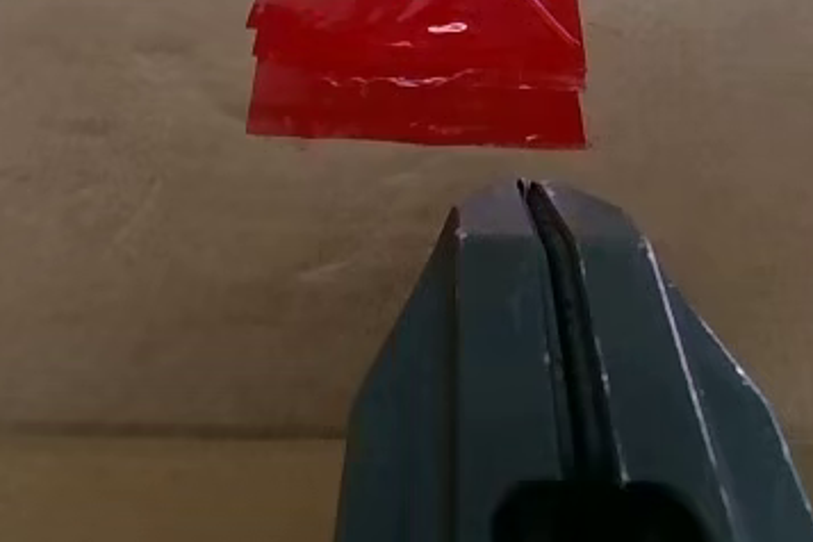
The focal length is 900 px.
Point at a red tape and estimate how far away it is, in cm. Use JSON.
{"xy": [415, 17], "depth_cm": 13.5}
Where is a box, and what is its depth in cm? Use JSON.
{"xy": [62, 322], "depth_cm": 9.5}
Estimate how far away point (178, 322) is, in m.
0.096
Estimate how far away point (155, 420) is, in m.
0.089
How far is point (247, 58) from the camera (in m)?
0.127
